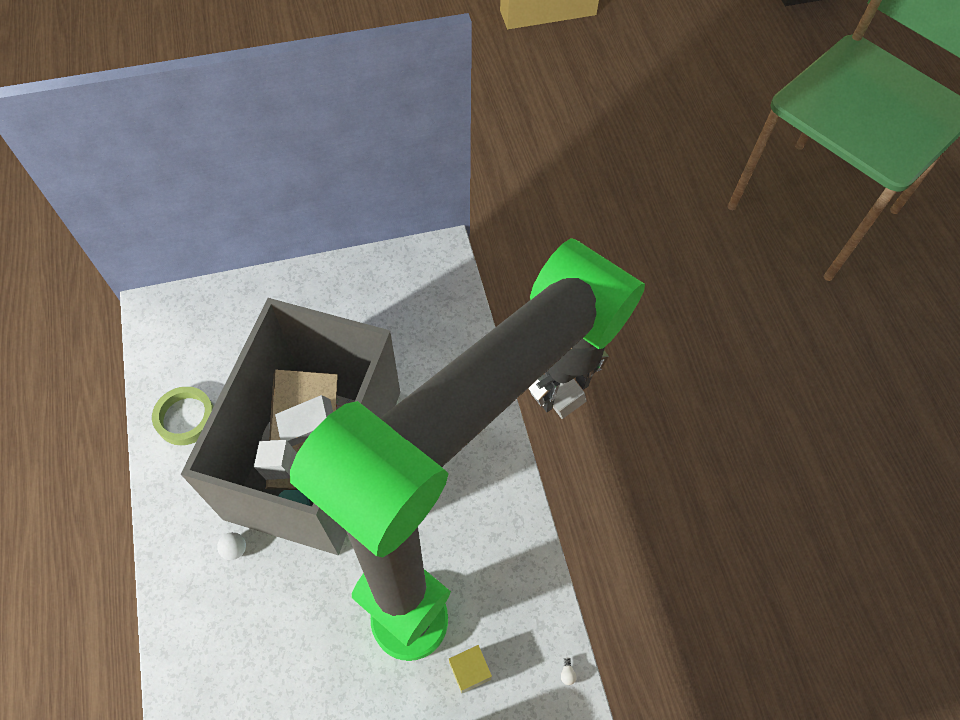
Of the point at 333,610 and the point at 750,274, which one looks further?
the point at 750,274

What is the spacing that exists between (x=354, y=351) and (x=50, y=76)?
2.29 metres

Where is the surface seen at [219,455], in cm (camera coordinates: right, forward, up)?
(-38.8, 119.7, -14.2)

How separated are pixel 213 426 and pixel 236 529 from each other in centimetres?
23.1

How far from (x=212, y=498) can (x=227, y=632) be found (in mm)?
214

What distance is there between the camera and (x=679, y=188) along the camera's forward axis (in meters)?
2.68

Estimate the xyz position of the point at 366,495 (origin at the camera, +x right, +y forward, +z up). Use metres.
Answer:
(-0.088, 0.621, -0.105)

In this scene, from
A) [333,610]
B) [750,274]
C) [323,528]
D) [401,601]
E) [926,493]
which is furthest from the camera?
[750,274]

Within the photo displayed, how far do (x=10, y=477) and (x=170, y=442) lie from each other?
3.696 feet

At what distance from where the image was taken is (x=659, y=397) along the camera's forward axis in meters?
2.32

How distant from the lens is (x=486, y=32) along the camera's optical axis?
3.01m

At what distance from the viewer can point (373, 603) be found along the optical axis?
40.38 inches

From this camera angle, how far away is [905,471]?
2229mm

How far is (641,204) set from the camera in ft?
8.68

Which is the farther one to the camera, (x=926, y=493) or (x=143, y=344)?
(x=926, y=493)

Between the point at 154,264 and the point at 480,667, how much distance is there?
2.967ft

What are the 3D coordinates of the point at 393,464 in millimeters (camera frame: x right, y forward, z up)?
(-68, 629, -82)

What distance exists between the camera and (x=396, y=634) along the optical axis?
3.363ft

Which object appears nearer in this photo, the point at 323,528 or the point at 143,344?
the point at 323,528

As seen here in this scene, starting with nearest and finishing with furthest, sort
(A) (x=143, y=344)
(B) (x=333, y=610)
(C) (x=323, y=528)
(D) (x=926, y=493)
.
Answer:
1. (C) (x=323, y=528)
2. (B) (x=333, y=610)
3. (A) (x=143, y=344)
4. (D) (x=926, y=493)

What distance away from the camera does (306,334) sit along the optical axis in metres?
1.30

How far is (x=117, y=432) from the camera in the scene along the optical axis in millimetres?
2243

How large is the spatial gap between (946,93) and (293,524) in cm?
216.8
